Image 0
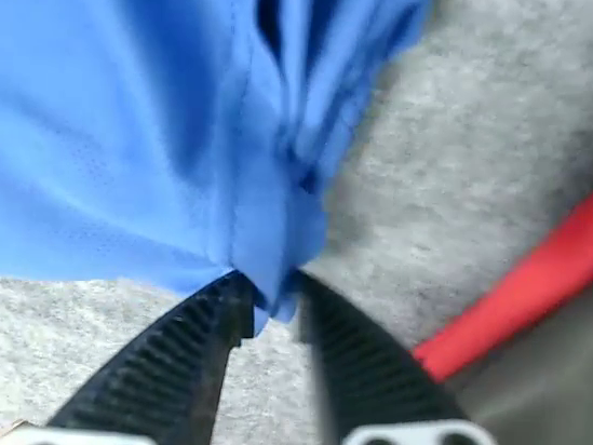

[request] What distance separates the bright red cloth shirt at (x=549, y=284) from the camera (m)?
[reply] The range from the camera to the bright red cloth shirt at (x=549, y=284) is 0.129 m.
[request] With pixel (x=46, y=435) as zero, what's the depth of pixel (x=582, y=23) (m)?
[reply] Depth-wise, pixel (x=582, y=23) exceeds pixel (x=46, y=435) by 0.032 m.
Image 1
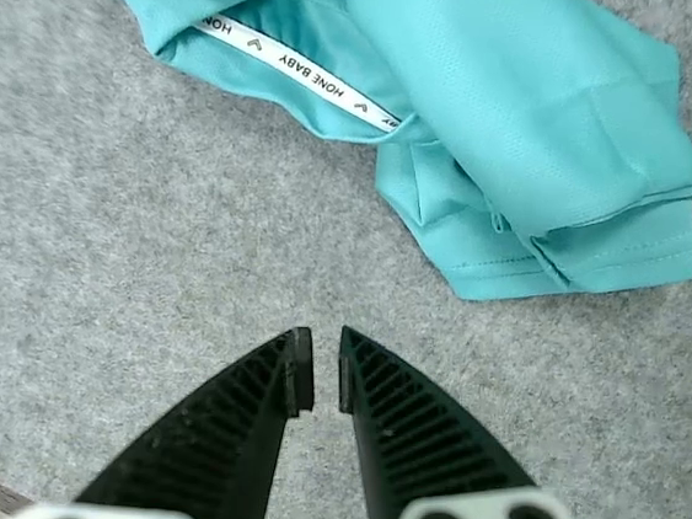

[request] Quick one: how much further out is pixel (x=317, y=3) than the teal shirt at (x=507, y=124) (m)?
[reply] Pixel (x=317, y=3) is more remote from the camera than the teal shirt at (x=507, y=124) by 0.043 m.
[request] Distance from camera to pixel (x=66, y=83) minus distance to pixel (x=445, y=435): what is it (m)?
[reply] The additional distance from the camera to pixel (x=66, y=83), beyond pixel (x=445, y=435), is 0.148 m.
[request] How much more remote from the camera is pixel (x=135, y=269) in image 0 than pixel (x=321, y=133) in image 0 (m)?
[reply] The extra depth of pixel (x=135, y=269) in image 0 over pixel (x=321, y=133) in image 0 is 0.037 m.
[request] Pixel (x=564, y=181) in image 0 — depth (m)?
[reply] From where the picture was taken, pixel (x=564, y=181) in image 0 is about 0.126 m away.
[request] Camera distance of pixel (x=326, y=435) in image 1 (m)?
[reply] Judging by eye, pixel (x=326, y=435) in image 1 is 0.271 m from the camera.
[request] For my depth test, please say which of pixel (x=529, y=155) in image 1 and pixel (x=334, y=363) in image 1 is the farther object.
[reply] From the camera's viewpoint, the farther of pixel (x=529, y=155) in image 1 and pixel (x=334, y=363) in image 1 is pixel (x=334, y=363) in image 1.
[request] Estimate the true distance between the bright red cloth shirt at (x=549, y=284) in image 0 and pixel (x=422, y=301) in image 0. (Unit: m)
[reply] The vector from the bright red cloth shirt at (x=549, y=284) in image 0 to pixel (x=422, y=301) in image 0 has a length of 0.039 m.
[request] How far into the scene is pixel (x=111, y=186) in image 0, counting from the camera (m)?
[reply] Pixel (x=111, y=186) in image 0 lies at roughly 0.134 m from the camera.
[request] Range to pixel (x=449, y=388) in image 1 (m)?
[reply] From the lens, pixel (x=449, y=388) in image 1 is about 0.263 m away.
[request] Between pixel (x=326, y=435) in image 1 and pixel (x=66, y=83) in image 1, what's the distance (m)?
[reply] Pixel (x=326, y=435) in image 1 and pixel (x=66, y=83) in image 1 are 0.199 m apart.
